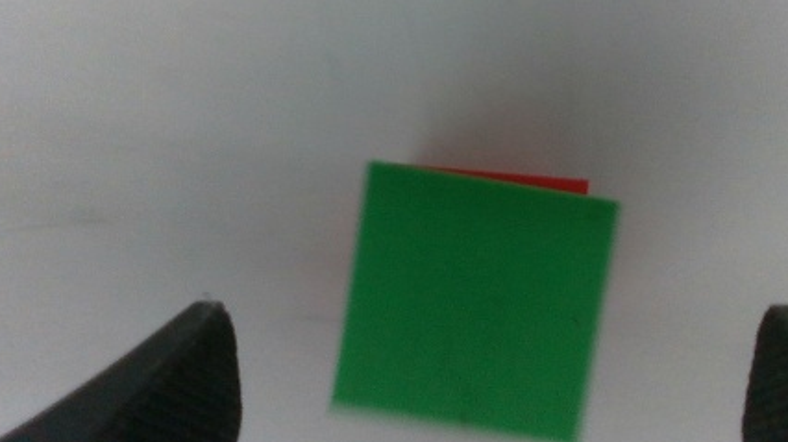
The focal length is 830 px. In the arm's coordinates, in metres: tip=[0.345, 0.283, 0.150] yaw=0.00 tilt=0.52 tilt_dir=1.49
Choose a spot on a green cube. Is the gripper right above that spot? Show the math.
Green cube: at (476, 302)
Where the gripper would land: (465, 360)
Offset right in the image ≈ 0.002 m
Offset up in the image ≈ 0.011 m
Image right, in the arm's axes = (cos(yaw), sin(yaw)) = (cos(0.00), sin(0.00)) = (1.000, 0.000)
Image up, in the arm's axes = (-sin(yaw), cos(yaw)) = (0.000, 1.000)
Move = offset right · image right + offset up · image up = 0.002 · (1.000, 0.000) + 0.011 · (0.000, 1.000) = (0.002, 0.011) m
Target = tip + move = (0.345, 0.283) + (0.002, 0.011) = (0.347, 0.294) m
Distance to move = √(0.002² + 0.011²) = 0.011 m
Lined up (within 0.02 m)? 0.011 < 0.02, so yes
